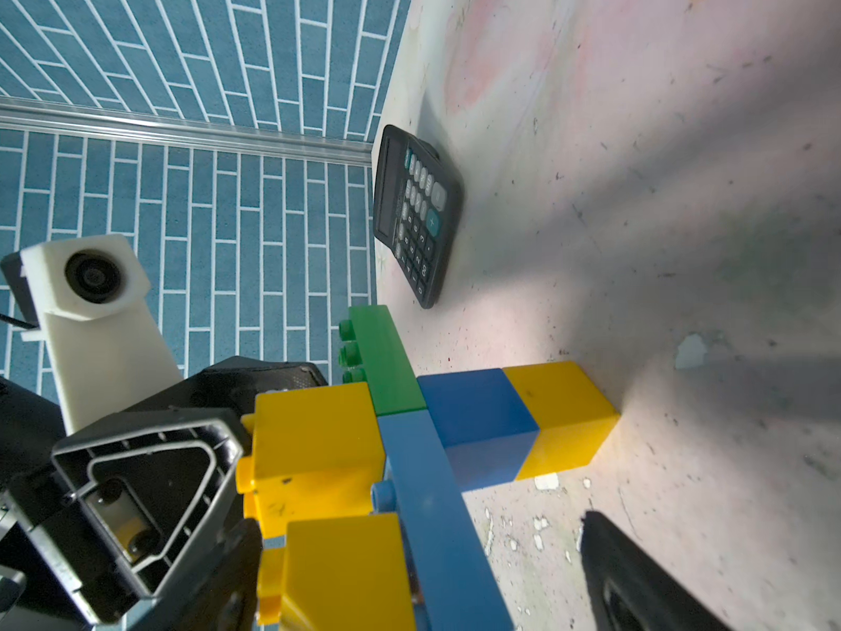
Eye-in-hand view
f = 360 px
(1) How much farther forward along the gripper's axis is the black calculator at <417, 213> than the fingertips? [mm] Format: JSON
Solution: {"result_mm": 281}
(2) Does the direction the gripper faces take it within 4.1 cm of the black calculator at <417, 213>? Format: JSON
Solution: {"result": true}
